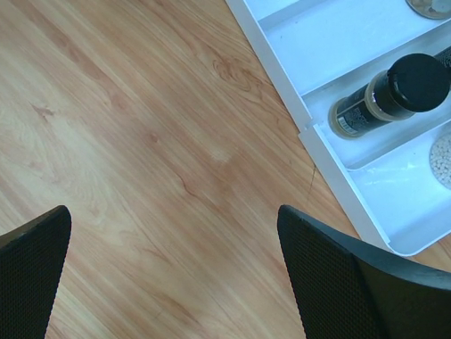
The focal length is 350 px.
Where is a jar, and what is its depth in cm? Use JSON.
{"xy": [414, 86], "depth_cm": 23.0}
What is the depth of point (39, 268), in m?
0.12
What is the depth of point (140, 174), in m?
0.33
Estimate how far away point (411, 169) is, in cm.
33.1
